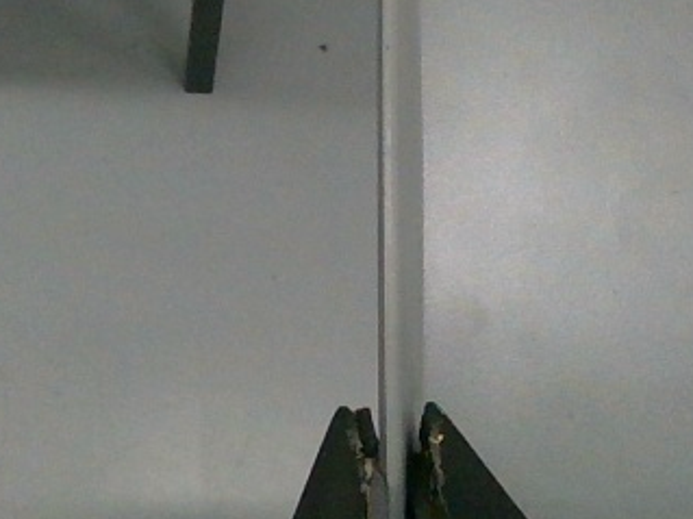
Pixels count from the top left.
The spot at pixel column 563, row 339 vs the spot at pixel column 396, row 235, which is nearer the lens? spot at pixel column 396, row 235
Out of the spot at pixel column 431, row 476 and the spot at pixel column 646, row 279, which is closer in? spot at pixel column 431, row 476
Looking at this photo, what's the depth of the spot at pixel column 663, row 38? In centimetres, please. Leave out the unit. 13.2
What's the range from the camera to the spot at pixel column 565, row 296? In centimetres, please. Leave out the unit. 11.5
